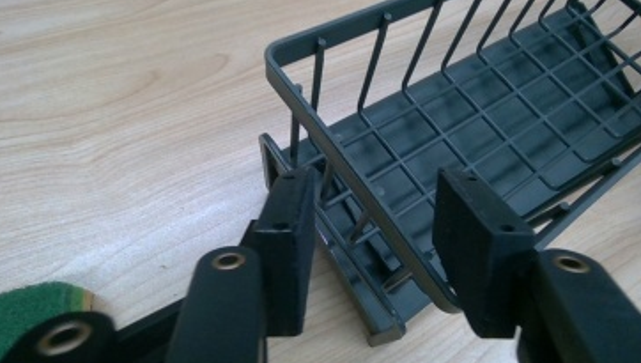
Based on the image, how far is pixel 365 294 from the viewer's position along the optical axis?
0.17 meters

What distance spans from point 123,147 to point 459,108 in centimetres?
18.6

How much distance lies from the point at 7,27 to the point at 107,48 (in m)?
0.06

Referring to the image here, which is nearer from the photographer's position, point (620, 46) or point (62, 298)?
point (62, 298)

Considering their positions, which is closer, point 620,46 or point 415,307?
point 415,307

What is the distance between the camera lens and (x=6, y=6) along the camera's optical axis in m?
0.24

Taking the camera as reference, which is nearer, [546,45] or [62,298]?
[62,298]

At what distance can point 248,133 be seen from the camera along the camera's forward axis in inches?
8.62

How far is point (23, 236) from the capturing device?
0.599 feet

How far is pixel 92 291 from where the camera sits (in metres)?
0.17

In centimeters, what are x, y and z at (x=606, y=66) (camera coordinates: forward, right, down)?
(24.6, 19.2, -7.7)

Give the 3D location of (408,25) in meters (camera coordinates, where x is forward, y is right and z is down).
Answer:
(0.273, 0.064, -0.113)

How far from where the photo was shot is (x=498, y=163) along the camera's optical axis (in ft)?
0.67

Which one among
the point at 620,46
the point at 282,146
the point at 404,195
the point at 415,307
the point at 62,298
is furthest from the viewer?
the point at 620,46

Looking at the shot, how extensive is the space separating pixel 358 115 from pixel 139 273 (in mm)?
132

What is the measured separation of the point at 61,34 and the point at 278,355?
0.733 ft

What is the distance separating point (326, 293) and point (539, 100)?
171 mm

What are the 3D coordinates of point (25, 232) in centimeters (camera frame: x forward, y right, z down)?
(18.3, -13.7, 2.4)

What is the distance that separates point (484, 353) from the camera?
7.08 inches

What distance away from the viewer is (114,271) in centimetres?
18.0

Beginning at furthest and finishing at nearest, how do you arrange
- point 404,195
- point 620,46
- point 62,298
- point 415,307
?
point 620,46
point 404,195
point 415,307
point 62,298

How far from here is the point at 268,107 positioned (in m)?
0.23

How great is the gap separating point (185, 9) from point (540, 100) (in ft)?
0.77
